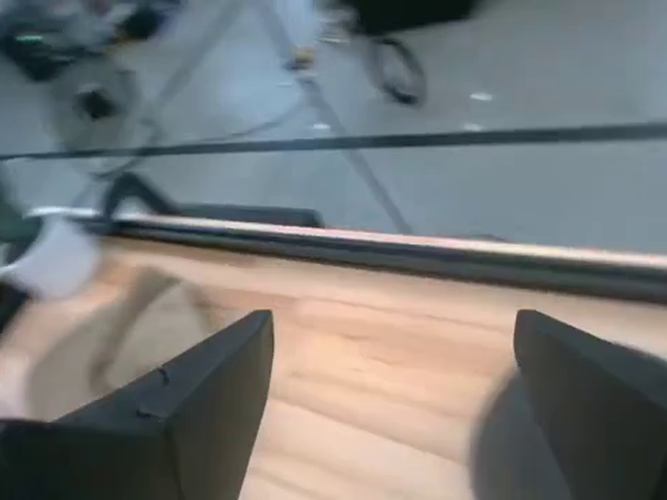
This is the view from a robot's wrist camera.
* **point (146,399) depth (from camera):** 0.063 m
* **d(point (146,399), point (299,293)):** 0.367 m
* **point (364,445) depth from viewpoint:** 0.322 m
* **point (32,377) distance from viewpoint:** 0.447 m
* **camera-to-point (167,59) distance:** 3.409 m
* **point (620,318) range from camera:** 0.295 m
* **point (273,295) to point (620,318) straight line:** 0.294 m
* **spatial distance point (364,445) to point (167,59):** 3.683 m
